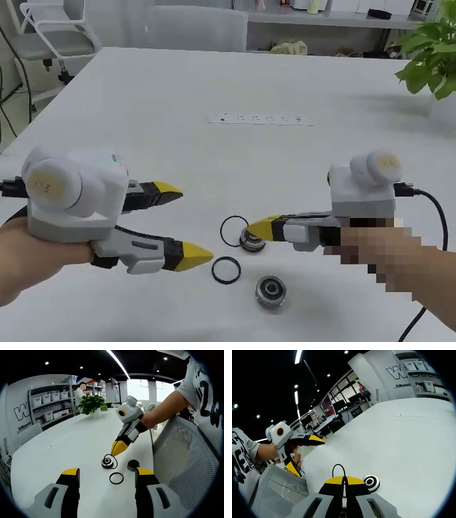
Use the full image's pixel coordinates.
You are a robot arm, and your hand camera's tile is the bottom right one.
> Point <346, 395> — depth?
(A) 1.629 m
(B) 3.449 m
(B)
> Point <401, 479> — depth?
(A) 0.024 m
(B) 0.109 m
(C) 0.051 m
(B)
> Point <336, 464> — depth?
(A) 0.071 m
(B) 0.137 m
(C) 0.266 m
(C)
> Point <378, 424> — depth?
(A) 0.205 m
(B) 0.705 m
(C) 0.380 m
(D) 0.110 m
(C)
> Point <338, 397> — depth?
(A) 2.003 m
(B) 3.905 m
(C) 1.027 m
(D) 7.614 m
(B)
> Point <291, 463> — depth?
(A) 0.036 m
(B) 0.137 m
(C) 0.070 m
(B)
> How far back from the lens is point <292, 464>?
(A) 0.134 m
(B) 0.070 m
(A)
